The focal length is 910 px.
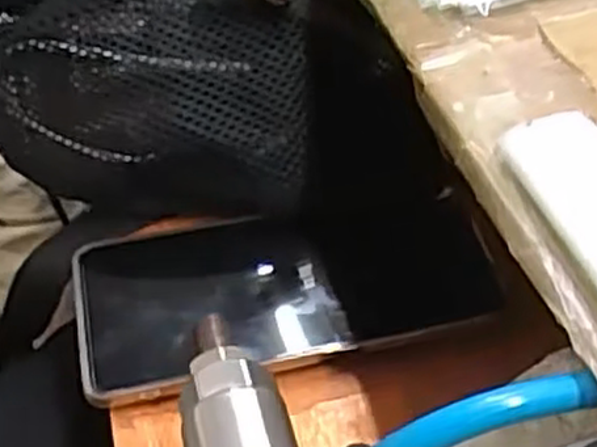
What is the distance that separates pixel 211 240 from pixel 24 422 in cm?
12.4

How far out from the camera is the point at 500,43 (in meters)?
0.274

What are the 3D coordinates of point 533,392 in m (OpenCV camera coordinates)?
(0.050, 0.036, 0.191)

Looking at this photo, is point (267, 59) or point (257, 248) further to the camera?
point (257, 248)

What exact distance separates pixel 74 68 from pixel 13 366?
6.47 inches

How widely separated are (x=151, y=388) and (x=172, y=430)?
0.017 m

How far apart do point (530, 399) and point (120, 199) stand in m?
0.240

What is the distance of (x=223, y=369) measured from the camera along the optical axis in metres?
0.257

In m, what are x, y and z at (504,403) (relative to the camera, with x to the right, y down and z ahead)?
(0.043, 0.038, 0.191)

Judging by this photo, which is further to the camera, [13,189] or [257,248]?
[13,189]

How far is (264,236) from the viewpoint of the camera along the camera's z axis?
0.400 m

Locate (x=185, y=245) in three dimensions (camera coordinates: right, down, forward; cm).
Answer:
(-4.8, 0.9, 39.4)

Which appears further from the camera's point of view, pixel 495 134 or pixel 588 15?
pixel 588 15

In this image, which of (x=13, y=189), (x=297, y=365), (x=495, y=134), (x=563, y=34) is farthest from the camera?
(x=13, y=189)

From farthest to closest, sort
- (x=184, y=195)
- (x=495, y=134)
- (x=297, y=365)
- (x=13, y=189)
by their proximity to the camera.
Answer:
(x=13, y=189)
(x=184, y=195)
(x=297, y=365)
(x=495, y=134)

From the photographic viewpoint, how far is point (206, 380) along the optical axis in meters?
0.254

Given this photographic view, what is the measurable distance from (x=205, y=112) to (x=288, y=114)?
0.109 feet

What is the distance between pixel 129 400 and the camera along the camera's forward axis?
0.336 meters

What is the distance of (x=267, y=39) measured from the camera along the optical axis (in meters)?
0.361

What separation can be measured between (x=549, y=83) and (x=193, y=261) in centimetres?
19.5

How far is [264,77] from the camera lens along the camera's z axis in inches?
14.48

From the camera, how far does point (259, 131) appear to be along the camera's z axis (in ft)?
1.224

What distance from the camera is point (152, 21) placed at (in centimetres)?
36.3
